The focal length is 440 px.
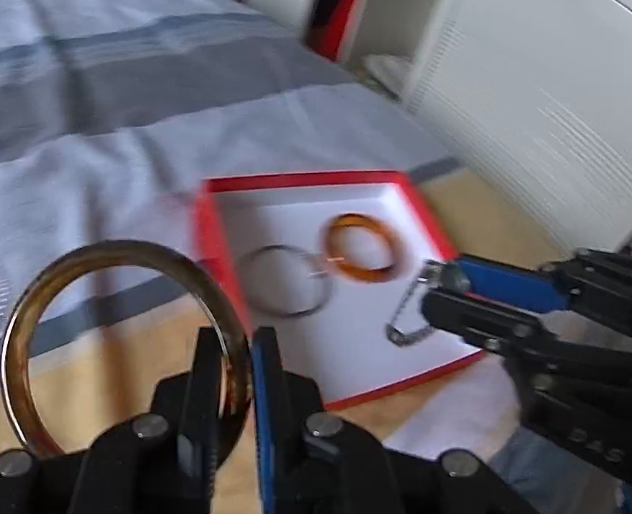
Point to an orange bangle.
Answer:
[363, 252]

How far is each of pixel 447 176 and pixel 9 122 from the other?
0.512 meters

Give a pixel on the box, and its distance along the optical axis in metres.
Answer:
[316,180], 0.411 metres

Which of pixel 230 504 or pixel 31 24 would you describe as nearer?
pixel 230 504

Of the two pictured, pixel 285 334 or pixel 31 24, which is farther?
pixel 31 24

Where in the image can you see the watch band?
[406, 326]

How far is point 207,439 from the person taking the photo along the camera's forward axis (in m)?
0.079

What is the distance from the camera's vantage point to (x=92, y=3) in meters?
0.616

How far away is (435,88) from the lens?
1.214 meters

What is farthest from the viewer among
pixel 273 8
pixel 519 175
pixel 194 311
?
pixel 273 8

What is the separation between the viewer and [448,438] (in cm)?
31.2

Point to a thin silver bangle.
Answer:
(285,280)

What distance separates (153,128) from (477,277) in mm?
366

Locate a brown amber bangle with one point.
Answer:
(71, 287)

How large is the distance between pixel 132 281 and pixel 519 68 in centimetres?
109.0

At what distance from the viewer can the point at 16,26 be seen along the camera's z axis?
1.645 feet

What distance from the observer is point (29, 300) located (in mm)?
104

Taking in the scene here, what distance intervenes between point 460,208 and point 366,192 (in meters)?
0.122

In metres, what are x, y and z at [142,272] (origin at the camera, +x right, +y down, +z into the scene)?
(-0.133, 0.013, 0.324)

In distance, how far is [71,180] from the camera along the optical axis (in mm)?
348

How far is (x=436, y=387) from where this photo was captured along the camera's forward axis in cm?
34.1

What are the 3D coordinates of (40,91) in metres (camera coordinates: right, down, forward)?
(-0.313, -0.191, 0.414)
